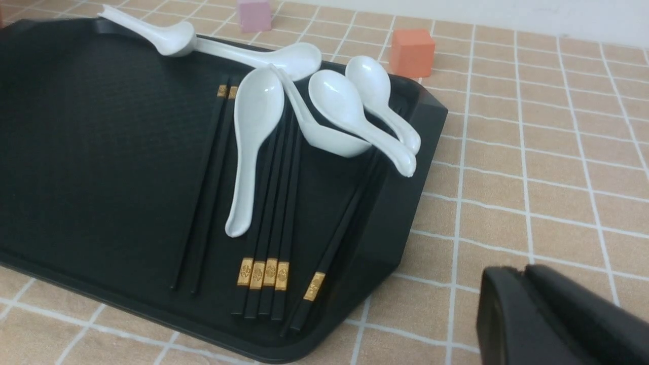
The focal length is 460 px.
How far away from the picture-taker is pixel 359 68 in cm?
42.3

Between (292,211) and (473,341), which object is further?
(292,211)

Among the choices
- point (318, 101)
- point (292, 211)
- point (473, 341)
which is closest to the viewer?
point (473, 341)

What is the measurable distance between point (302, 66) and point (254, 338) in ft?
0.82

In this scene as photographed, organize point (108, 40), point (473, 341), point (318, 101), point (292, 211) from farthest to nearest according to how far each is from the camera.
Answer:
point (108, 40), point (318, 101), point (292, 211), point (473, 341)

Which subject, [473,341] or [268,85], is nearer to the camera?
[473,341]

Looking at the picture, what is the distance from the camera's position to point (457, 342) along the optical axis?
268 millimetres

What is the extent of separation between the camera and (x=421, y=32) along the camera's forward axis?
1.566ft

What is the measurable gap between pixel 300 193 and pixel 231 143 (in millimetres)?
78

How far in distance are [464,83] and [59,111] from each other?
380mm

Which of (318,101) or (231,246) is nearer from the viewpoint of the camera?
(231,246)

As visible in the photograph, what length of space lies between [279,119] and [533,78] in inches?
11.34

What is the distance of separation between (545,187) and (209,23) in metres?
0.40

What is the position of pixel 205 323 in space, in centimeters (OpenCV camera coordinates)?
(-7.5, 7.7, 26.7)

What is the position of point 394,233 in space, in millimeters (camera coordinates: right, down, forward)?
(36, 26, 279)

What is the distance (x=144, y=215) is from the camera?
1.051 feet

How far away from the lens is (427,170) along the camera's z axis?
0.32m

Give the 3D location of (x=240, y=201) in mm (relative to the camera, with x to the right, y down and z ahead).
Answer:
(-66, 8, 326)

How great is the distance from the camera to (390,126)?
1.167ft

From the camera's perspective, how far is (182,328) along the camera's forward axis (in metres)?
0.25

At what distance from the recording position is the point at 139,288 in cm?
28.3

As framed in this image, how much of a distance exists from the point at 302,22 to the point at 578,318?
1.669 feet

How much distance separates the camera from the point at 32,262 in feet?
0.95
